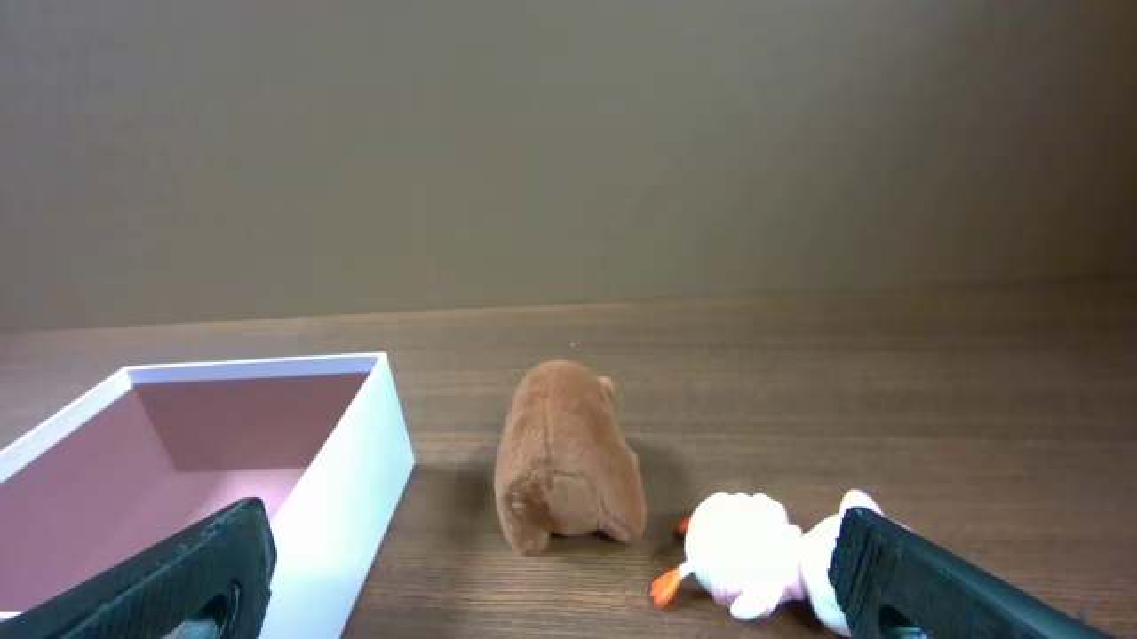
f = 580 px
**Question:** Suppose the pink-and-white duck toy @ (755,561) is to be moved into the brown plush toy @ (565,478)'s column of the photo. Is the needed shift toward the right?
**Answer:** no

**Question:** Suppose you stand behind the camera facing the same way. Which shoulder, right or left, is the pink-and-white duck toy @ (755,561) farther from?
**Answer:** left

